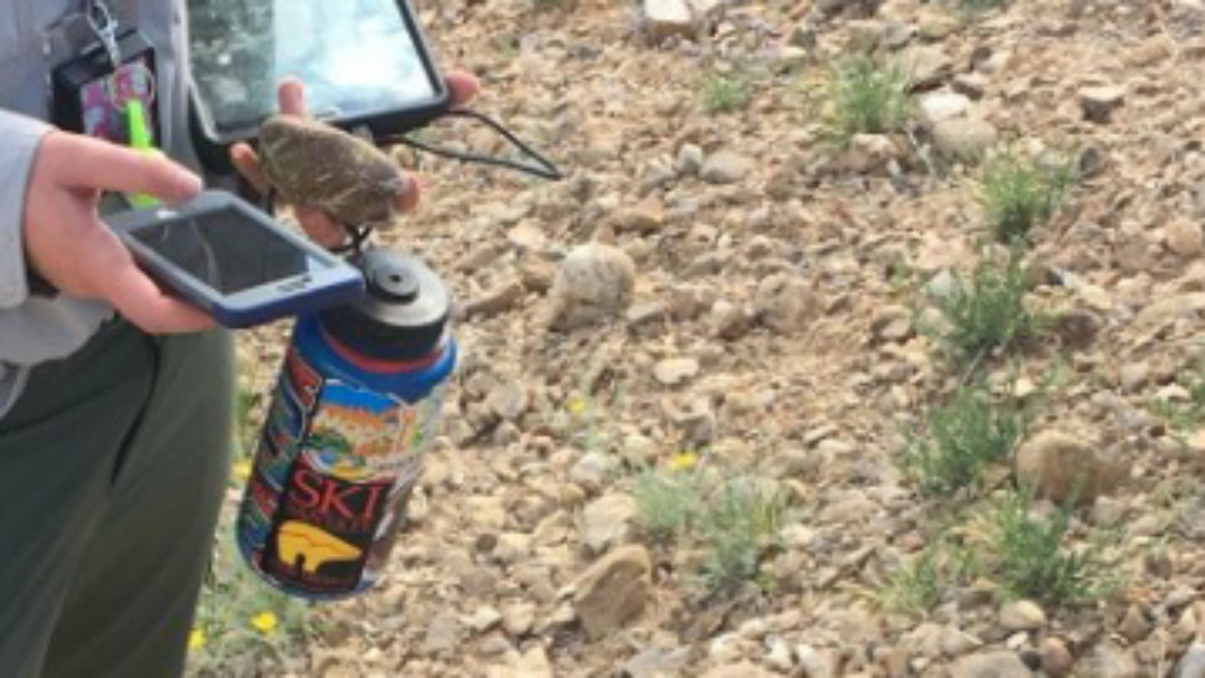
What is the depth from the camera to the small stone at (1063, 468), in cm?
456.2
